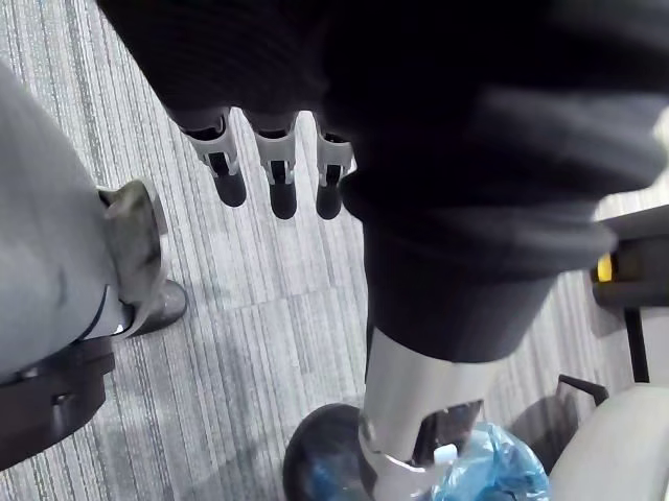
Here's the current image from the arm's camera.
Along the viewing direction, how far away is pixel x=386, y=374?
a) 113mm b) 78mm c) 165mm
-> b
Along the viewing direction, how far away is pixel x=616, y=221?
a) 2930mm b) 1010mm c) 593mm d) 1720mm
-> b
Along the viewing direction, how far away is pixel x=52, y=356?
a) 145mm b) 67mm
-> a
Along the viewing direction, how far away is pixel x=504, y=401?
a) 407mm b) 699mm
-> b
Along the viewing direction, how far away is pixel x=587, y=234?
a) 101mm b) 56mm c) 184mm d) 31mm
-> b
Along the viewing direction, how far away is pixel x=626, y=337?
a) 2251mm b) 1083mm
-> b
